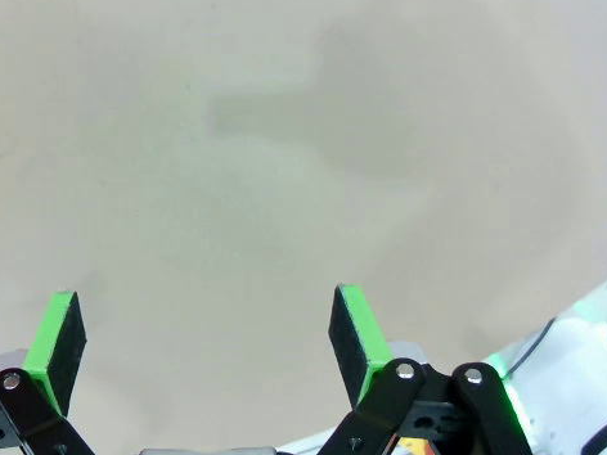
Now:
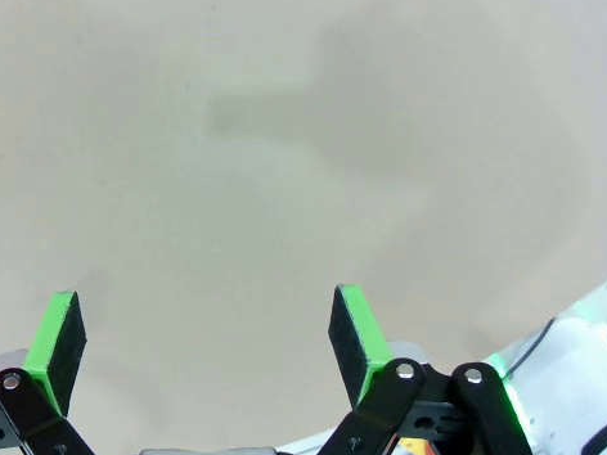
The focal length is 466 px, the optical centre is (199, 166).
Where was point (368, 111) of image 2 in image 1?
[368, 111]
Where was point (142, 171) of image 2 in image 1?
[141, 171]
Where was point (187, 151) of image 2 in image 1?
[186, 150]
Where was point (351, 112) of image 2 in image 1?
[351, 112]
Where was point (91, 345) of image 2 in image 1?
[91, 344]
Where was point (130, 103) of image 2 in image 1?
[129, 103]
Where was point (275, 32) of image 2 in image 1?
[275, 32]
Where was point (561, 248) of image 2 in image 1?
[561, 248]
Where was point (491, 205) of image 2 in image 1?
[491, 205]
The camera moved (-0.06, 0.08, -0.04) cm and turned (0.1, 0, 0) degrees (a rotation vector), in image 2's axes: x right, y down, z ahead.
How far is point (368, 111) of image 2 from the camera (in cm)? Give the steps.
Match in image 1: (368, 111)
Lens distortion: too large to triangulate
Depth by eye ≈ 31.4 cm
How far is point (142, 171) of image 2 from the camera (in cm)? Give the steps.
Match in image 1: (141, 171)
Lens distortion: small
Corrected for the turn = (141, 171) rotated by (-0.1, 0, 0) degrees = (141, 172)
Disparity in x = 141 − 142 = -1 px, too small to triangulate
Depth by eye ≈ 36.1 cm
